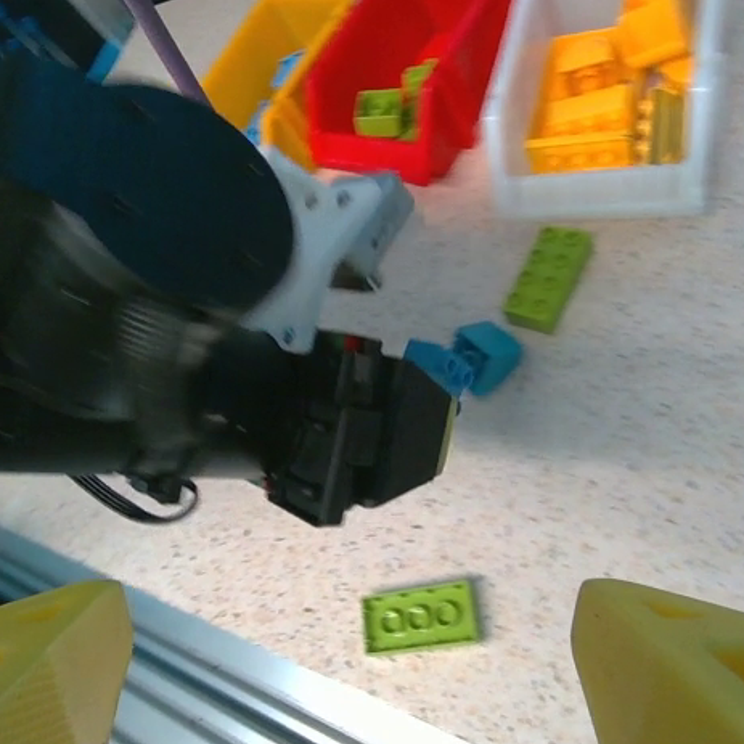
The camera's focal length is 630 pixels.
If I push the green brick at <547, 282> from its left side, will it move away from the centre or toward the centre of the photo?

away from the centre

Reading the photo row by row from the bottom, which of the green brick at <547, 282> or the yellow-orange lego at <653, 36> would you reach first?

the green brick

